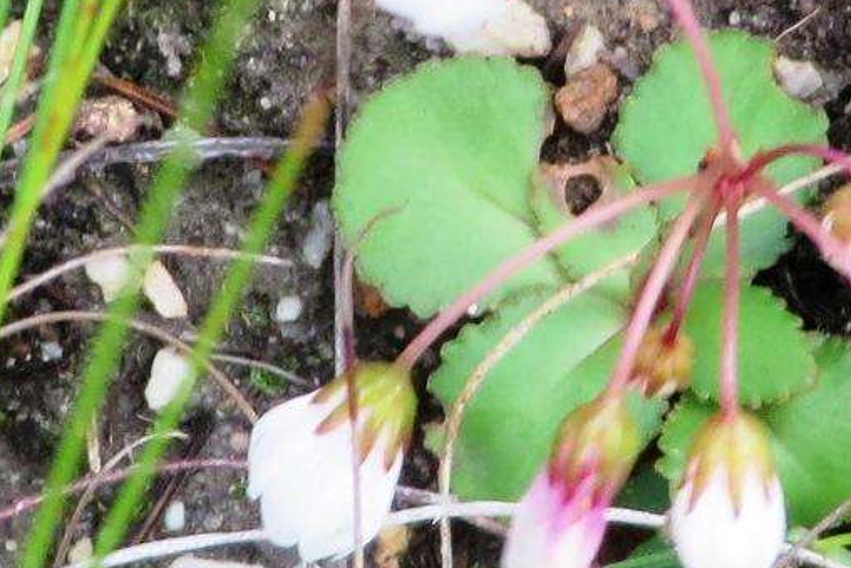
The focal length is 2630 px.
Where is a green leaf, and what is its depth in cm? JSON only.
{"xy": [444, 181], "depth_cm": 14.5}
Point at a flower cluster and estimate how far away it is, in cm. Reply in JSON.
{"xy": [603, 436], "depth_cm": 12.3}
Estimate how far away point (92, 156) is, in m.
0.15
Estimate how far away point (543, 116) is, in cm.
14.6
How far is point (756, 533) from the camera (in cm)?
12.3
